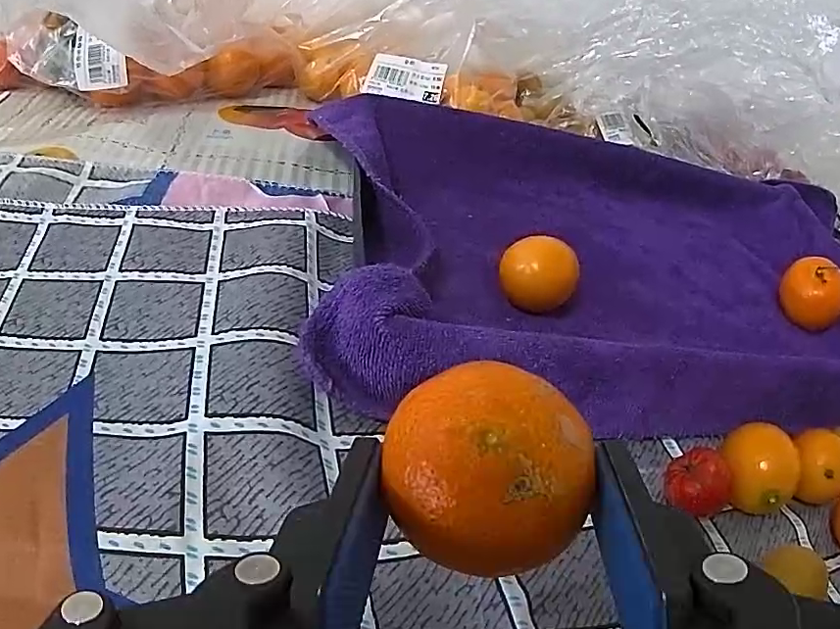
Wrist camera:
- For the purple towel-lined tray at 696,396 to come early in a sideways sweep across the picture, which side should the sweep start on, left or right?
- Right.
- If this image were projected onto a see-through screen, is the purple towel-lined tray at 696,396 on the right or left for viewers on the projector's side?
- Right.
